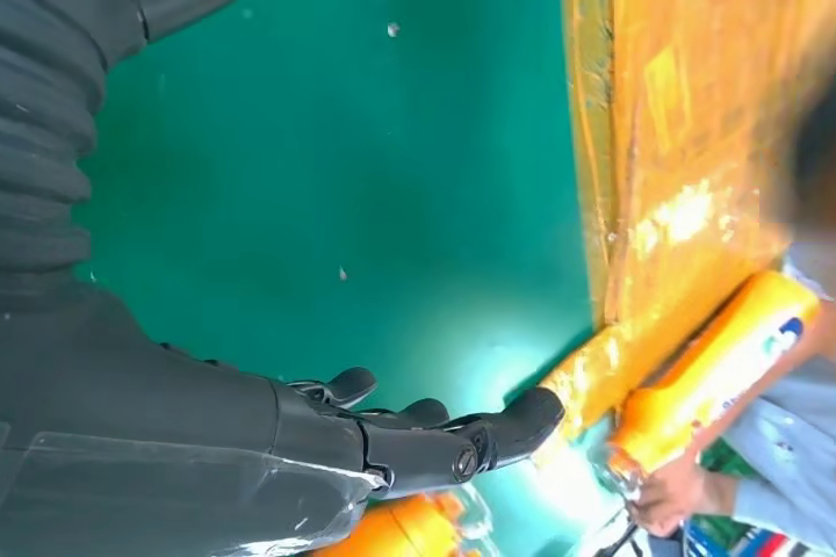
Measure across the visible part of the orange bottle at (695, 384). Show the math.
Actual span: about 26.5 cm
Edge pixels: (609, 470), (799, 284)
Span in the image = sqrt((799 - 609)^2 + (470 - 284)^2) = 266 px
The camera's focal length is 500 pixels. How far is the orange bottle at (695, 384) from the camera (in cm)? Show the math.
Distance from the camera = focal length * actual span / span in the image = 500 * 26.5 / 266 = 49.8 cm
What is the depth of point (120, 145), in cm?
17.1
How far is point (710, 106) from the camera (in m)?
0.35
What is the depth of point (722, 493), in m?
0.70
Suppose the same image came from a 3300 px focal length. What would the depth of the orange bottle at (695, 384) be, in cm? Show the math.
Distance from the camera = focal length * actual span / span in the image = 3300 * 26.5 / 266 = 328.8 cm
